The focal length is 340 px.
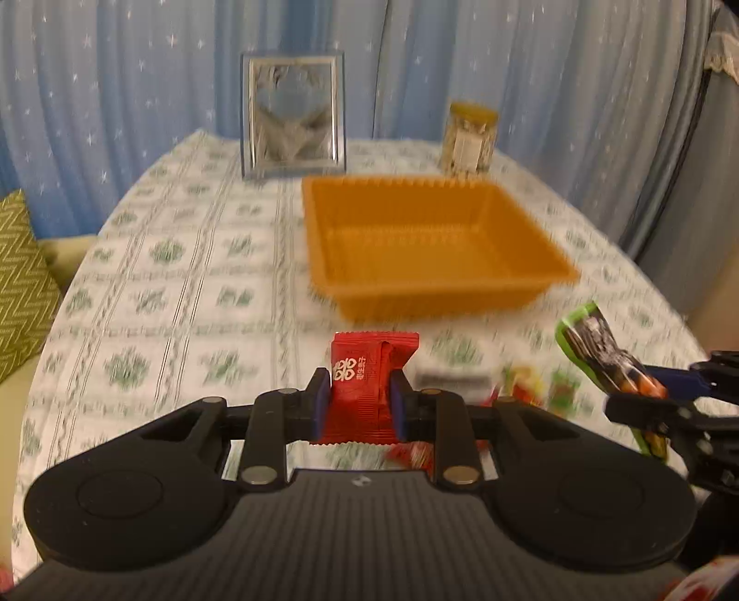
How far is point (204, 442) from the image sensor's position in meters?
0.070

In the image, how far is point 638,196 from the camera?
1012mm

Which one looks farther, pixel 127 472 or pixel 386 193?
pixel 386 193

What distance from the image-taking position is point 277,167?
52.4 cm

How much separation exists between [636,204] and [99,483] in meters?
1.590

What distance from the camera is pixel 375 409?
13.8 cm

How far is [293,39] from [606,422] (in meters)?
0.896

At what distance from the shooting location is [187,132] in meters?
0.698

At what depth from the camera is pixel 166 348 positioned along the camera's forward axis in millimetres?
278

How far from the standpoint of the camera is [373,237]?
0.435 m

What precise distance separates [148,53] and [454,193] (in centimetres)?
75.1

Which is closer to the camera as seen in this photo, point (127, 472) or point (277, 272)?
point (127, 472)

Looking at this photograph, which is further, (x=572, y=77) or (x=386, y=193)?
(x=572, y=77)

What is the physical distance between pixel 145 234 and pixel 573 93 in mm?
1129

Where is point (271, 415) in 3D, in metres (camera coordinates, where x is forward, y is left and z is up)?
(0.085, 0.024, -0.032)

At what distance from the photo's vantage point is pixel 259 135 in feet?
1.634

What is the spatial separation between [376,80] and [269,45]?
0.263 meters

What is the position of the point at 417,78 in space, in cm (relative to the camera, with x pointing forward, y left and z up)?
(75.4, -14.4, 54.8)

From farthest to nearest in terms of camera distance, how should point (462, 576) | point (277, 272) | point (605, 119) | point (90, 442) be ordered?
point (605, 119)
point (277, 272)
point (90, 442)
point (462, 576)

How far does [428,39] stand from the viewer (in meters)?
0.675

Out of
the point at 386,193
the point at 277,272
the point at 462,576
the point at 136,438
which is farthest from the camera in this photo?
the point at 386,193

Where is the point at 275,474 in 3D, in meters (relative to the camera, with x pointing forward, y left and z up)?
(0.061, 0.017, -0.036)

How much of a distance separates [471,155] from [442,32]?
0.405 m
